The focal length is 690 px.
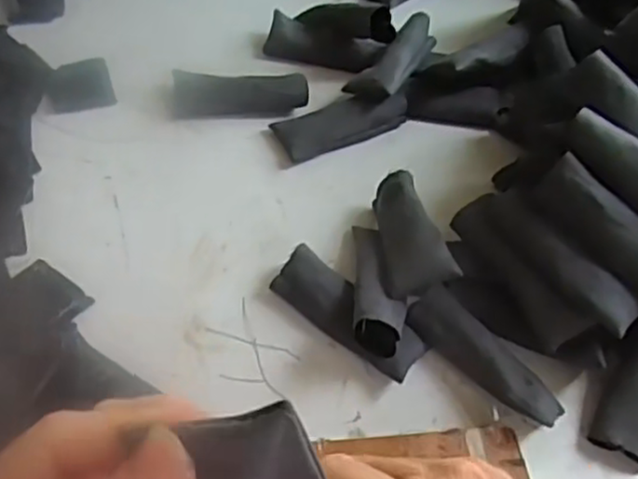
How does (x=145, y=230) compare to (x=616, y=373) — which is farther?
(x=145, y=230)

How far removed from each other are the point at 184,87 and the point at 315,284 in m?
0.21

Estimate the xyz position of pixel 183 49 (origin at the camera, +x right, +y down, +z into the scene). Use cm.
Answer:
(-11.9, -16.6, 60.0)

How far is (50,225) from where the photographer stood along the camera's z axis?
18.54 inches

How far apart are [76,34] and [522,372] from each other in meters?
0.46

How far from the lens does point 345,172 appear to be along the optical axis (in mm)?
534

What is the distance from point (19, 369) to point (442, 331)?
255mm

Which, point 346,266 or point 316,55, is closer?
point 346,266

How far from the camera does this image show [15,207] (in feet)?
1.54

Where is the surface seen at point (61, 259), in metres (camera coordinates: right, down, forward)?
(-0.173, 0.013, 0.457)

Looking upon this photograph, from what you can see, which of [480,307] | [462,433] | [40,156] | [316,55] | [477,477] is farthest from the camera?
[316,55]

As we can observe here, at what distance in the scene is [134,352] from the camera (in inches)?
16.50

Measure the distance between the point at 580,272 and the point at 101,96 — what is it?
38.5cm

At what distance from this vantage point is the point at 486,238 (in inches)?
17.81

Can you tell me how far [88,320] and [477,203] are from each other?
26.0 centimetres

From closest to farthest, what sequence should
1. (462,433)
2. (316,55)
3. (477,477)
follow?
1. (477,477)
2. (462,433)
3. (316,55)

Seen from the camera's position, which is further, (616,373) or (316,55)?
(316,55)

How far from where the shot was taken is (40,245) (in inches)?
18.15

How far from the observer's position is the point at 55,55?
1.896ft

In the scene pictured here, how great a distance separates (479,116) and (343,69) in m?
0.13

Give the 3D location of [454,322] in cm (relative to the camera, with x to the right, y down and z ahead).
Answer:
(8.4, 5.2, 43.5)

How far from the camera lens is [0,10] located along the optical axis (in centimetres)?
61.0

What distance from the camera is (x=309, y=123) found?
0.54 m
